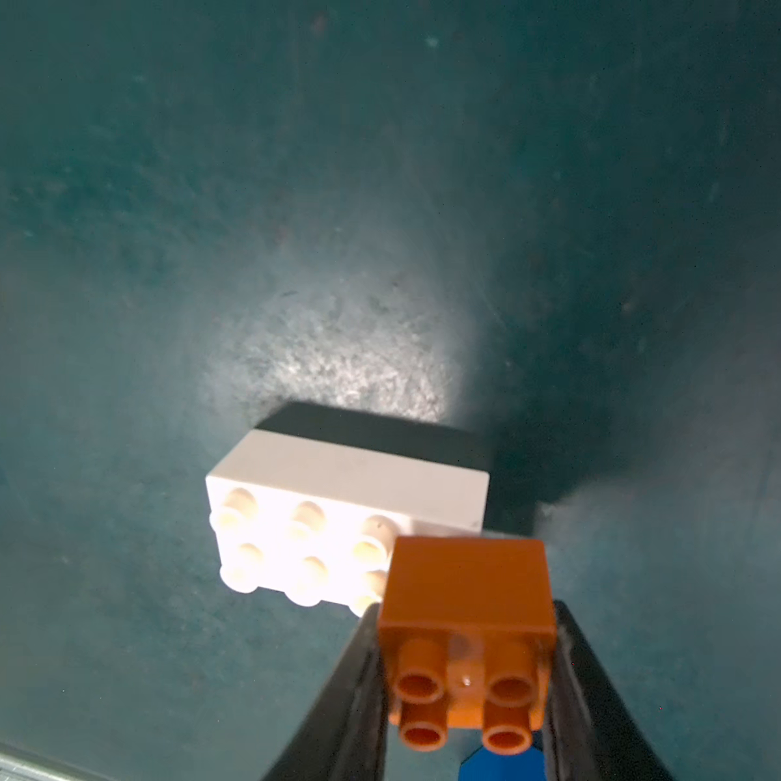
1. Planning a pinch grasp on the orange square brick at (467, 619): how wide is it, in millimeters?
30 millimeters
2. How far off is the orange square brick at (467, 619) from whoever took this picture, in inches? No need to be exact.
3 inches
